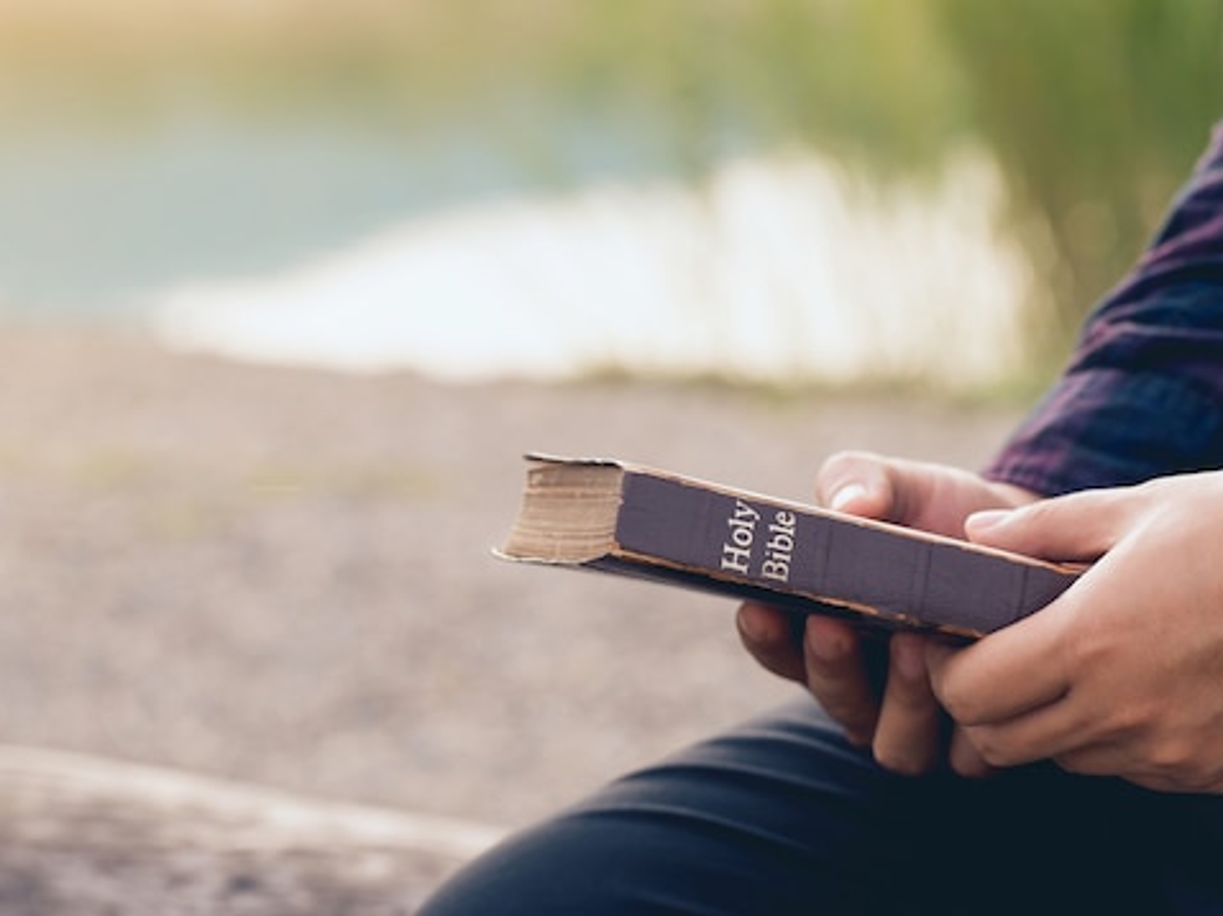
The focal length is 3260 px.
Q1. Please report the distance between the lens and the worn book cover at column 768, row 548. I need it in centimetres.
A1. 86.5 cm

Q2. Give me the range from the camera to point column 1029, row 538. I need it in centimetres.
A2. 92.4 cm

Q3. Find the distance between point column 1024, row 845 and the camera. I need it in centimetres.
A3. 101.4 cm

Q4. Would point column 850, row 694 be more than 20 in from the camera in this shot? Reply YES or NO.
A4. YES

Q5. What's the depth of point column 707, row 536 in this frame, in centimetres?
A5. 86.1 cm

